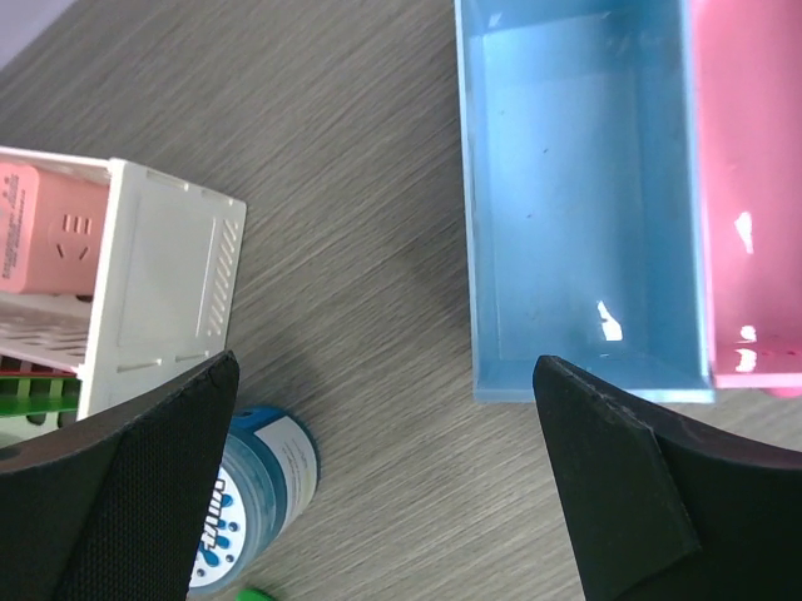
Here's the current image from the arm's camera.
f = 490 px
The camera sees the pink bin @ (x=747, y=40) at a depth of 21 cm.
With respect to the fingers, the pink bin @ (x=747, y=40) is located on the right.
The lateral shift required before the jaws line up with the white organiser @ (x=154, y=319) is 10 cm left.
The white organiser has a depth from the camera of 21 cm.
